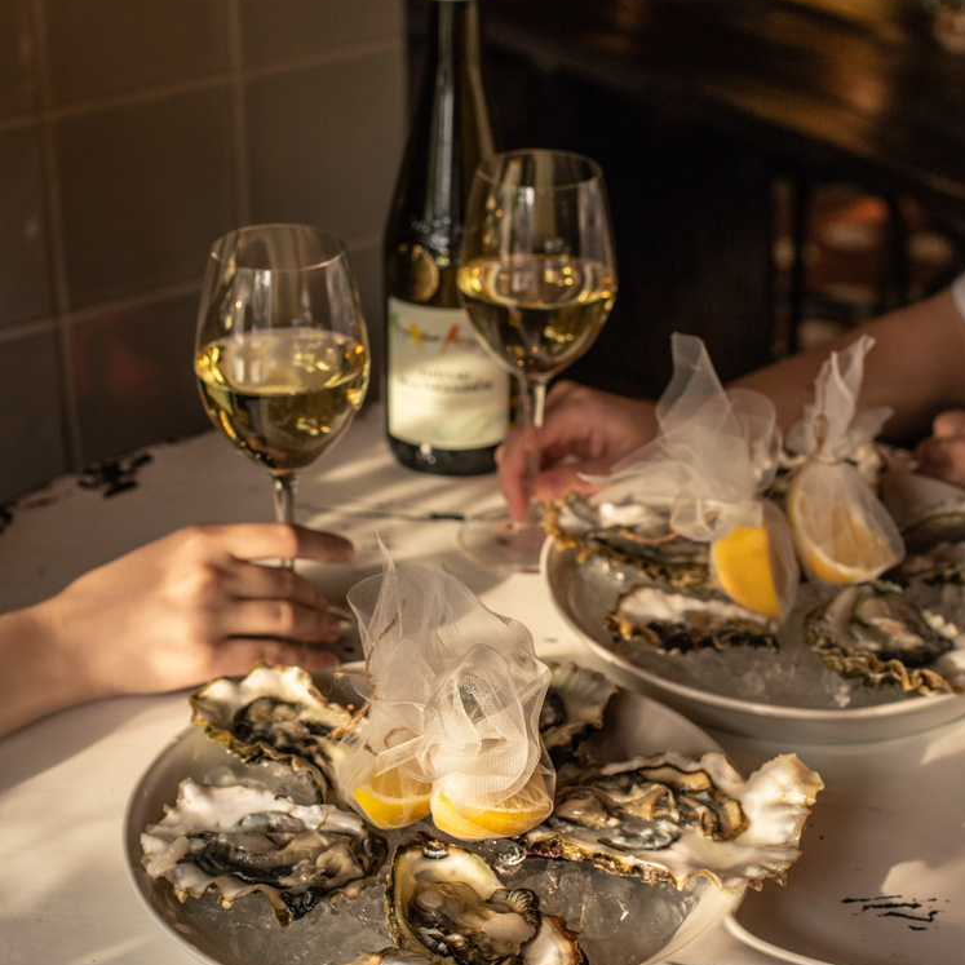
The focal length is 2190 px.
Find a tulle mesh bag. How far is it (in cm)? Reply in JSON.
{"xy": [445, 709], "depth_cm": 80.6}
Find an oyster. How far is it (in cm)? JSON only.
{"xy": [682, 819], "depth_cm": 82.8}
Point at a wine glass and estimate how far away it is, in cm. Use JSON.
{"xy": [534, 299], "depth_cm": 111.2}
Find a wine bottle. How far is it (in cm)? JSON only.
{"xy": [433, 217], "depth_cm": 127.1}
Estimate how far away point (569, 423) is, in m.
1.253
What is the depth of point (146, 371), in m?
1.581
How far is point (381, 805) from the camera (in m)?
0.826
